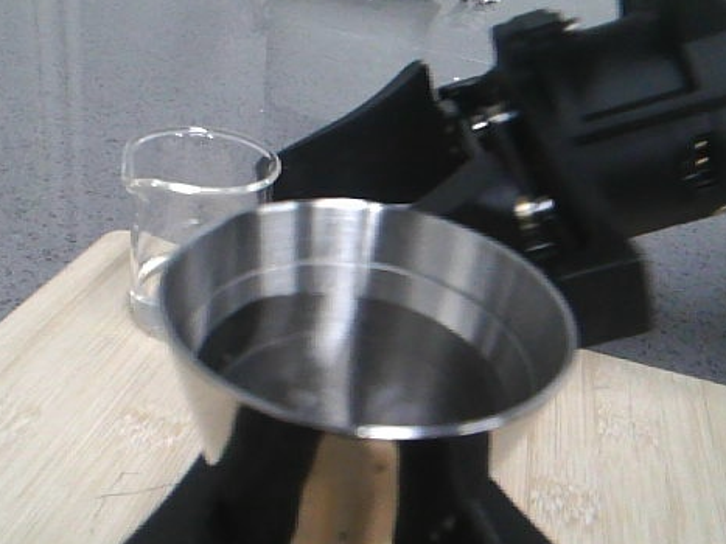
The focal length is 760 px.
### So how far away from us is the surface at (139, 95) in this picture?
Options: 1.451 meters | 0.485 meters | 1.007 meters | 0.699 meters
0.485 meters

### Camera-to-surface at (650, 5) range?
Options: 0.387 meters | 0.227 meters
0.227 meters

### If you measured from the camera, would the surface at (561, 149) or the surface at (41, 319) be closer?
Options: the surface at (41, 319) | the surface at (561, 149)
the surface at (561, 149)

